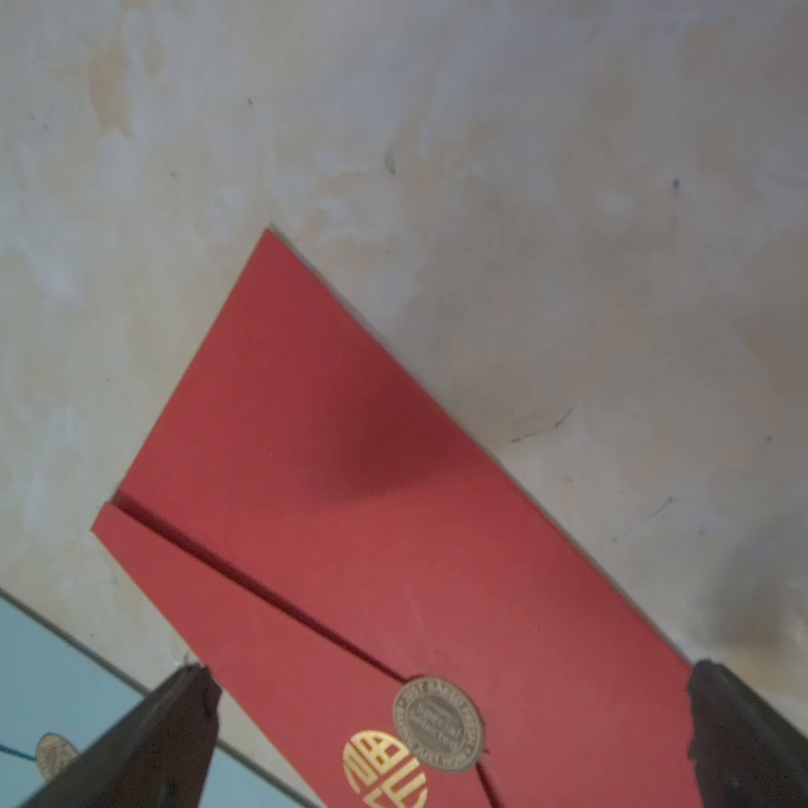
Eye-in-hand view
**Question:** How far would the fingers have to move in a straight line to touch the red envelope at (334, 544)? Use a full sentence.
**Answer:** Measured at the fingertips, my distance to the red envelope at (334, 544) is 49 mm.

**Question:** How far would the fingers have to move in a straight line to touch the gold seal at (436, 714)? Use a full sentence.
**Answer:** Measured at the fingertips, my distance to the gold seal at (436, 714) is 44 mm.

